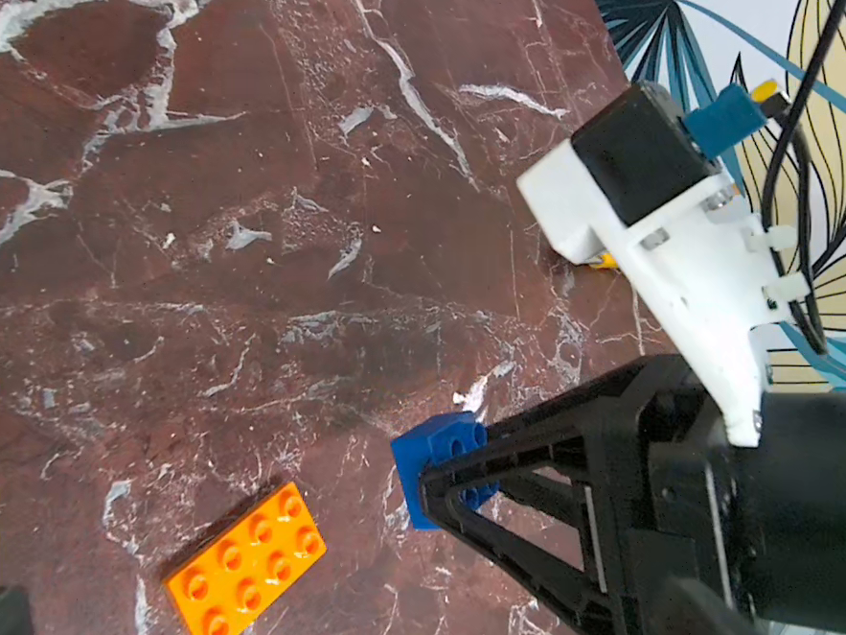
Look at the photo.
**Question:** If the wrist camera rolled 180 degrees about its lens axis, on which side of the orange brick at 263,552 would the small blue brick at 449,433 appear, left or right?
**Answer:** Left.

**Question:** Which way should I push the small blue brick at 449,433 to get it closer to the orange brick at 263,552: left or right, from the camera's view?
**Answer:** Left.

